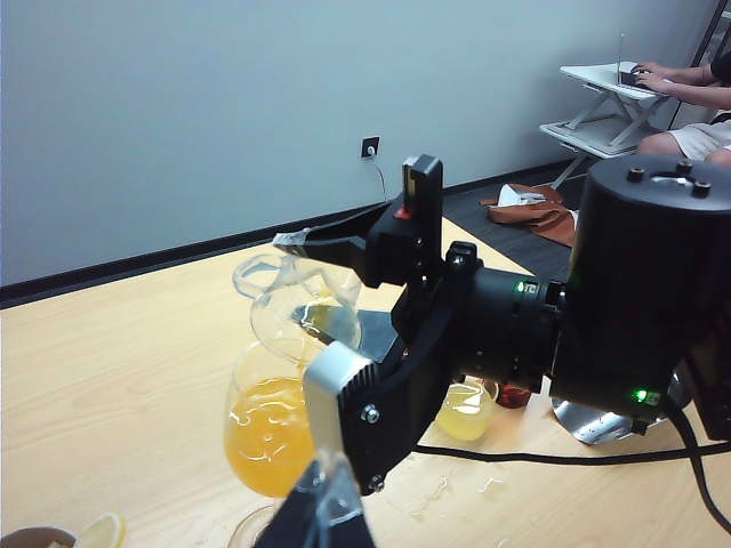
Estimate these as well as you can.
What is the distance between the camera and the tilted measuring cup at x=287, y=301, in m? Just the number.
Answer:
0.282
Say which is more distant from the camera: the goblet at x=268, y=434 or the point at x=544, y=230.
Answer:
point at x=544, y=230
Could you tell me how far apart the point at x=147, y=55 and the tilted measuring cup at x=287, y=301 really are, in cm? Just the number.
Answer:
166.4
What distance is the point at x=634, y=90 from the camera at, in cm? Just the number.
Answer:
262.9
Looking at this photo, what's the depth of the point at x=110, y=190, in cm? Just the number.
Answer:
180.7
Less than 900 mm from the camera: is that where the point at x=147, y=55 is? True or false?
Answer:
False
